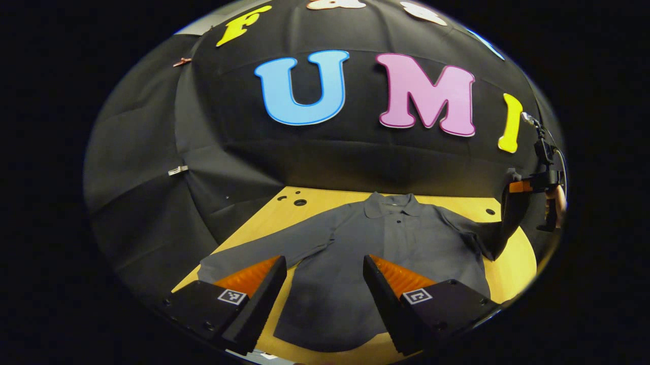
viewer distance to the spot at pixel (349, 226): 49.7 centimetres
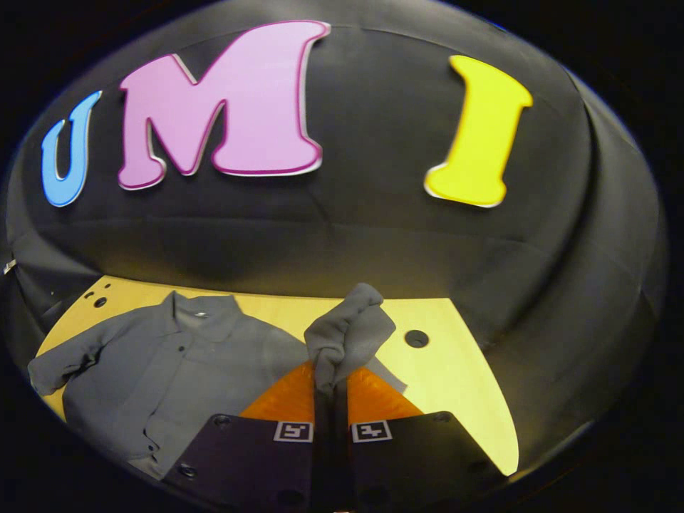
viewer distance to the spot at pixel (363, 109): 25.3 centimetres
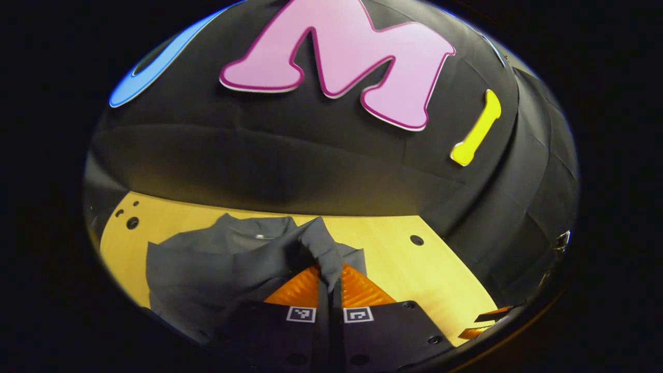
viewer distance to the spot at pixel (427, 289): 26.7 centimetres
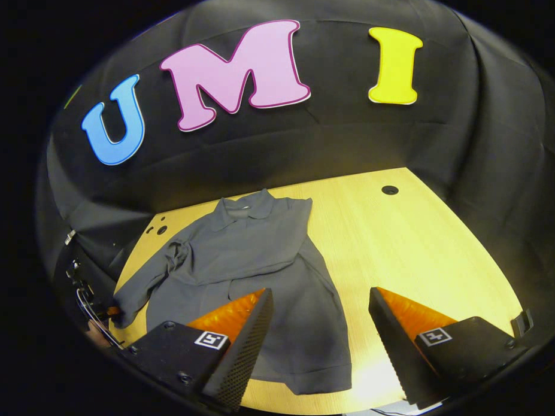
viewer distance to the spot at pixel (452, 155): 49.6 centimetres
